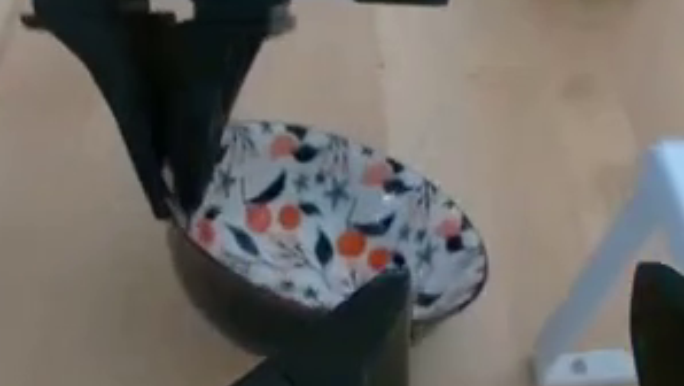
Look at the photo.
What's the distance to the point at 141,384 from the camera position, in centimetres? 29.0 centimetres
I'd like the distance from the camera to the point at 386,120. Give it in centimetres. 38.5 centimetres
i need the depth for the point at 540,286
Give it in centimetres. 33.1 centimetres
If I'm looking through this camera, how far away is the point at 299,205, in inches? 12.1 inches
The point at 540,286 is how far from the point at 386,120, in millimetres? 117 millimetres
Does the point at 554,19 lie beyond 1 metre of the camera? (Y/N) N
